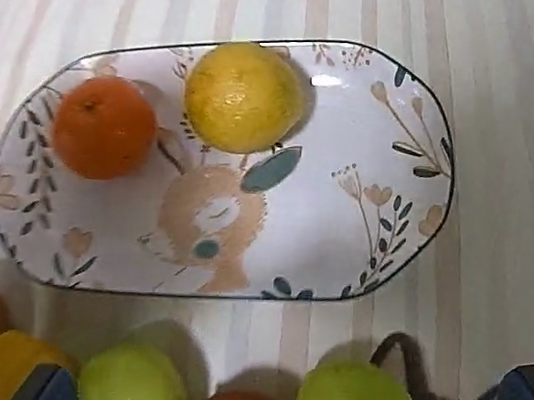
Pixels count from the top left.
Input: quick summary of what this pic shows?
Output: An orange fruit and a yellow fruit sit on a decorated plate on a striped cloth, with more fruit partly visible along the bottom edge.
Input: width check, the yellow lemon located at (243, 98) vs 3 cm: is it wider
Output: Yes.
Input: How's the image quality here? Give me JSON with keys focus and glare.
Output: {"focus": "slightly soft", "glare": "small bright reflections"}
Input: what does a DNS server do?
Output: It translates domain names into IP addresses.
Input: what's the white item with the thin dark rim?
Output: a serving plate
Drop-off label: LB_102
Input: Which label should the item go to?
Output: It should go to LB_102.
